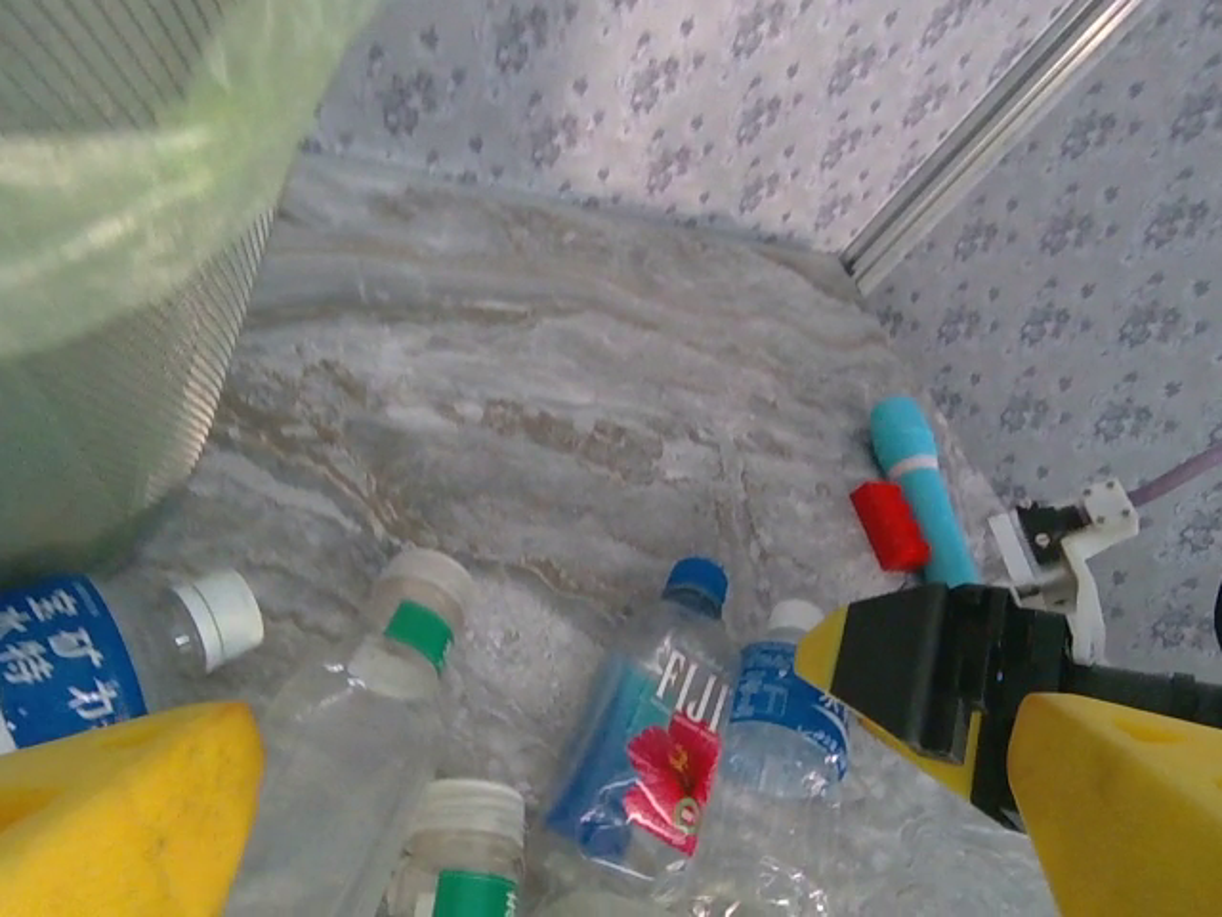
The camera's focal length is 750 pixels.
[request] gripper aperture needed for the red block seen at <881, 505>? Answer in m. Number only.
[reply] 0.036
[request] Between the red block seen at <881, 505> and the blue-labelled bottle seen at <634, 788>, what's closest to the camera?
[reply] blue-labelled bottle
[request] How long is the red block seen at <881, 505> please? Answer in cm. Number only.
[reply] 6.8
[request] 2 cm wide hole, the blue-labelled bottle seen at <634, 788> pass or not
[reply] No.
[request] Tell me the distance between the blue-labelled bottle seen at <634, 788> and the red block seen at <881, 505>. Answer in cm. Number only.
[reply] 32.7
